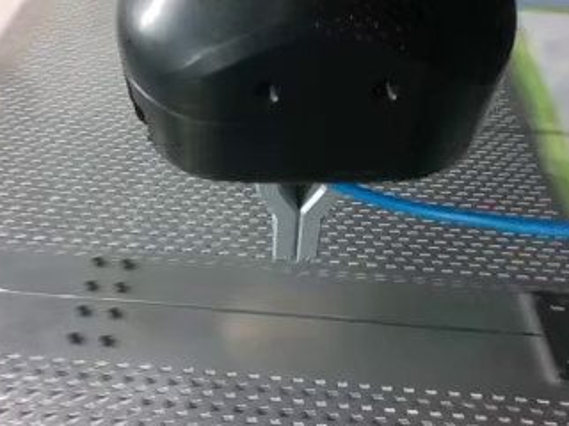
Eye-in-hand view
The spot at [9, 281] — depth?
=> 531 millimetres
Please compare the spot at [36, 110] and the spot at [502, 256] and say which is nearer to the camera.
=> the spot at [502, 256]
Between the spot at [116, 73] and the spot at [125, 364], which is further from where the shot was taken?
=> the spot at [116, 73]
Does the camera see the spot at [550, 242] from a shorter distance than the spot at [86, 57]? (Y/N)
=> Y
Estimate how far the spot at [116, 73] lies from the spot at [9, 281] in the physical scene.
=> 377 millimetres
